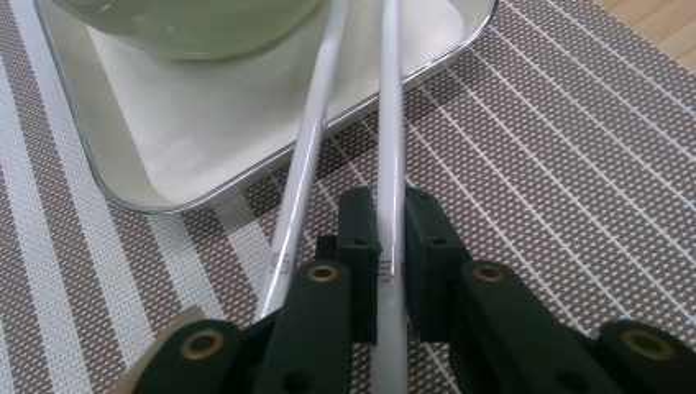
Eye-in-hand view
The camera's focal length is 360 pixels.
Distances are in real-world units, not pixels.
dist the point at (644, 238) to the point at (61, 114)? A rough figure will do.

220mm.

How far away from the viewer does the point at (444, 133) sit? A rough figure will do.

125mm.

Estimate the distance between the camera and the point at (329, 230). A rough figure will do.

98mm.

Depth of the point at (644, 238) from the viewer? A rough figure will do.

105mm.

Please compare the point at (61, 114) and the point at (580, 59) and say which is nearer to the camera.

The point at (580, 59).

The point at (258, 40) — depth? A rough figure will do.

124mm.

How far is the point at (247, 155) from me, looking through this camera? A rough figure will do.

128mm.

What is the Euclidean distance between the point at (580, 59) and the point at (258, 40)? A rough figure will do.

116mm.

